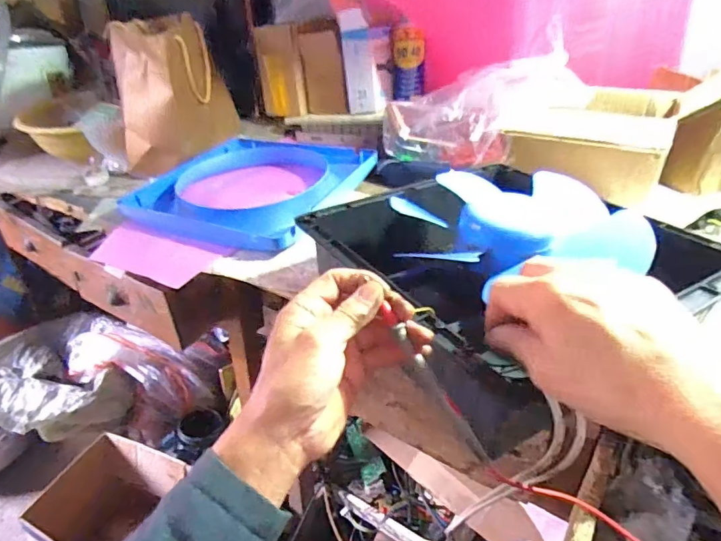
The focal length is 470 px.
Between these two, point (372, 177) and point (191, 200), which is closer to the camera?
point (191, 200)

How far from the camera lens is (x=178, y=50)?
32.00 inches

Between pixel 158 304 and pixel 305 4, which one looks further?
pixel 305 4

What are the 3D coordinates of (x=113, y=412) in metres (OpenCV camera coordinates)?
(-0.709, 0.407, 1.269)

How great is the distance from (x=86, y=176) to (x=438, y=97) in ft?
2.348

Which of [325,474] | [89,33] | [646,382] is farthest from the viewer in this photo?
[89,33]

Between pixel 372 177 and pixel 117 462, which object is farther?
pixel 117 462

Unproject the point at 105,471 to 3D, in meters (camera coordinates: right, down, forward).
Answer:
(-0.582, 0.459, 1.011)

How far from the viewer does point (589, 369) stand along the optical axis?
0.257m

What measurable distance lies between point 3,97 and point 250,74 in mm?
607

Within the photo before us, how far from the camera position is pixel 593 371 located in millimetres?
255

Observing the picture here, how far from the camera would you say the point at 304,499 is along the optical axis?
3.224ft

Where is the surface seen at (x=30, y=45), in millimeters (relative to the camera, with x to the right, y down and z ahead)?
(-840, -574, 1110)

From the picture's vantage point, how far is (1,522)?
109.0 centimetres

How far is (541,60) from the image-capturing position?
0.781 metres

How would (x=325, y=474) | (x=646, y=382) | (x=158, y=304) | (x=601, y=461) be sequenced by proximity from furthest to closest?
(x=325, y=474), (x=158, y=304), (x=601, y=461), (x=646, y=382)

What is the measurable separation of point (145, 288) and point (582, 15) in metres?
0.795

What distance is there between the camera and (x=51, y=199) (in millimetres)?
863

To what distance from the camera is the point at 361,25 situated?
0.889 meters

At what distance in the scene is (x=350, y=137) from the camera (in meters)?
1.035

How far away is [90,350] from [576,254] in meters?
1.309

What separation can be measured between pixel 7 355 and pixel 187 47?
3.268 feet

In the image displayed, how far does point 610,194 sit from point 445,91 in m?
0.333
